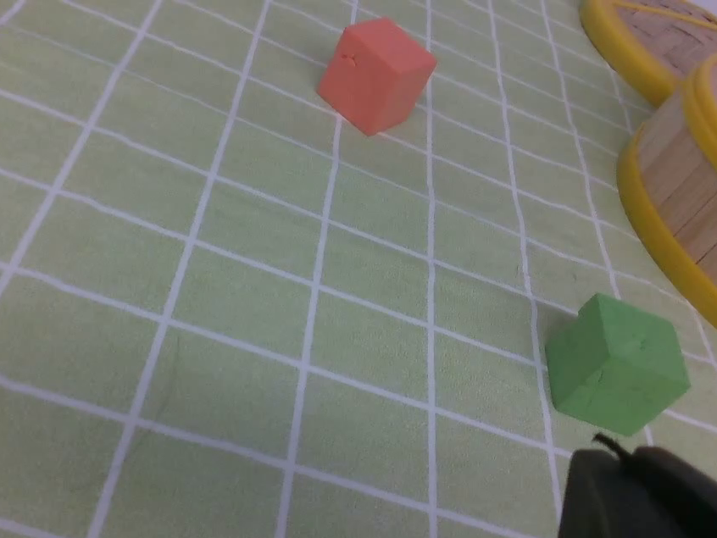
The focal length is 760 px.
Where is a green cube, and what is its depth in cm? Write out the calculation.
Pixel: (615, 365)
Opposite edges: (549, 339), (683, 393)
Span in pixels = sqrt((683 - 549)^2 + (393 - 339)^2) = 144 px
Physical span ≈ 5.3 cm
Distance = focal length * physical span / span in pixels = 760 * 5.3 / 144 = 28.0 cm
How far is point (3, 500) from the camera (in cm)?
19.0
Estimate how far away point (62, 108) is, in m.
0.29
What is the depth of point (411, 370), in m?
0.28
